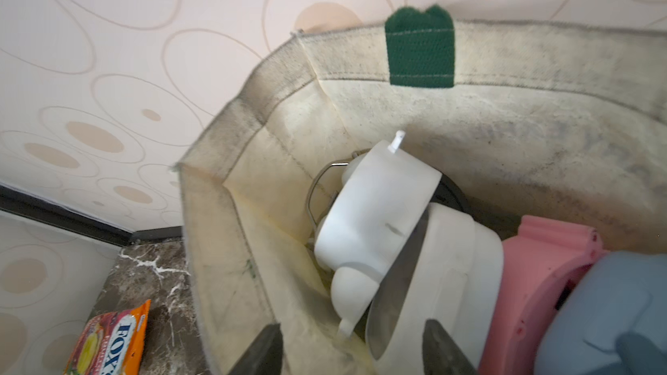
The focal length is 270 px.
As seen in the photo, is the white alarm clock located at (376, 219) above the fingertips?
yes

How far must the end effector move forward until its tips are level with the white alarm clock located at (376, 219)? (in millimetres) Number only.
56

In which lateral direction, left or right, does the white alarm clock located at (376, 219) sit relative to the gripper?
right

